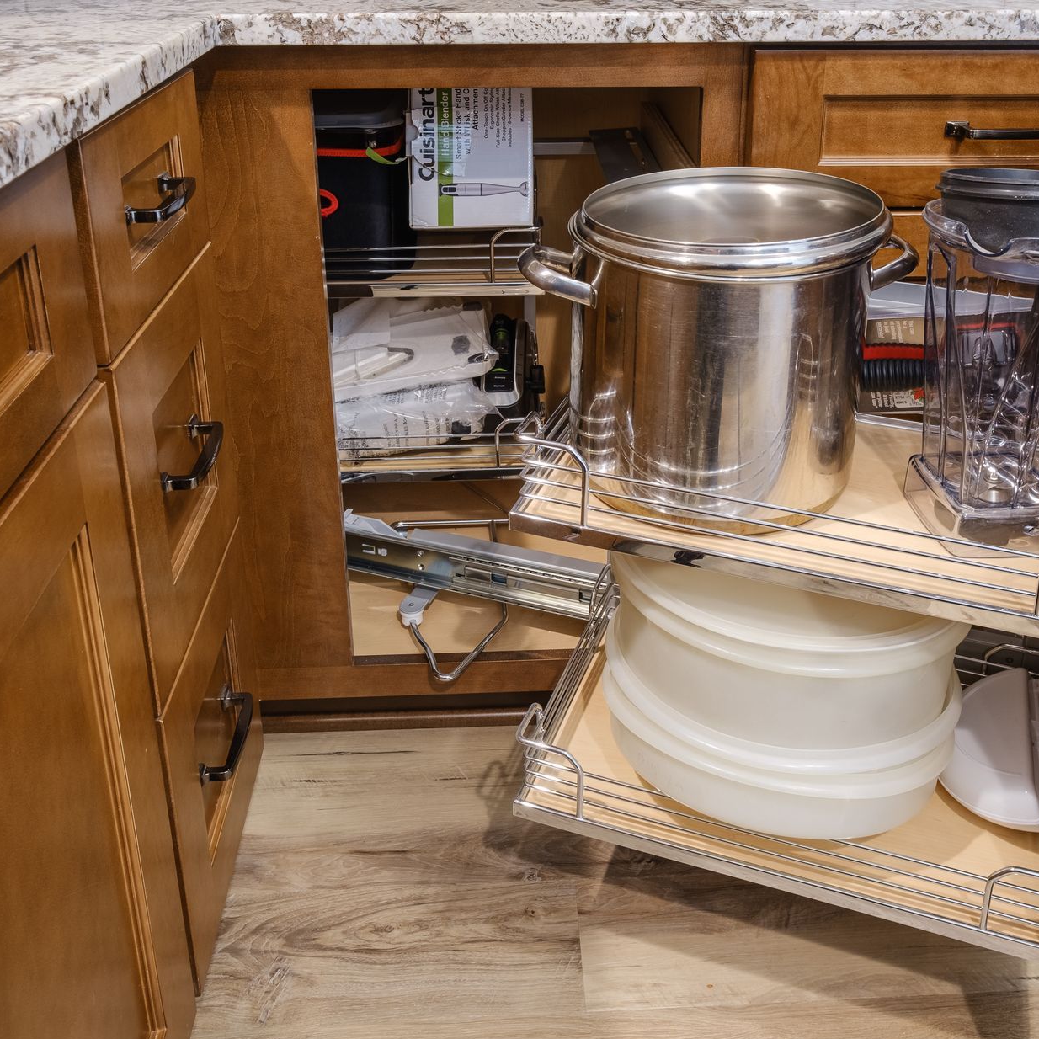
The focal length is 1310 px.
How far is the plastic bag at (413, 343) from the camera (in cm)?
173.3
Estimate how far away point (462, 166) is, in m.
1.562
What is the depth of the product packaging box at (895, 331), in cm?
139.5
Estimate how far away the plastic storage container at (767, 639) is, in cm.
110.1
